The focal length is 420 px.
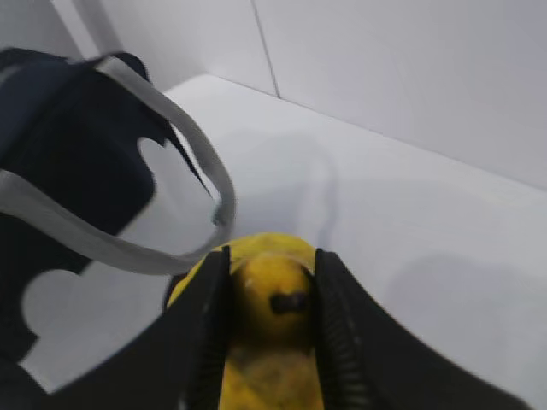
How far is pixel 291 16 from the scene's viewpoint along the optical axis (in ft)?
1.76

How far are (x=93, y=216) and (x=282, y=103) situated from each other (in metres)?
0.46

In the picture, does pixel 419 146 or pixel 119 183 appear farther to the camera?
pixel 419 146

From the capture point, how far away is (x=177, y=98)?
0.81 meters

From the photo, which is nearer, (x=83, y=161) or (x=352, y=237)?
(x=83, y=161)

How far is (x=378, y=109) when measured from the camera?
51.5cm

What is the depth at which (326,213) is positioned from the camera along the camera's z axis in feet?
1.49

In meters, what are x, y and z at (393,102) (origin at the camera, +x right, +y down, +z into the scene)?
(0.137, -0.101, 0.490)

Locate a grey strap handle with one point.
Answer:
[129,248]

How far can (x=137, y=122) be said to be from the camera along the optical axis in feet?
1.01

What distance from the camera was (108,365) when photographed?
66mm

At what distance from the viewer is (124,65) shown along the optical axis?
0.28 m

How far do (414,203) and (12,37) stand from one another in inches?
42.82

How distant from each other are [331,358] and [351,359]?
2.1 cm

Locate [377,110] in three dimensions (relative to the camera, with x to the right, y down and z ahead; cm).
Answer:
(12.5, -9.7, 51.7)

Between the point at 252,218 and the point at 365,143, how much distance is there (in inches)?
7.20

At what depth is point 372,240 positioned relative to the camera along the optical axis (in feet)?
1.34

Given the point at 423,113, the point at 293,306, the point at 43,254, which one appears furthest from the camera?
the point at 423,113

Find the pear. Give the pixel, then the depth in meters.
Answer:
(271, 299), 0.107 meters
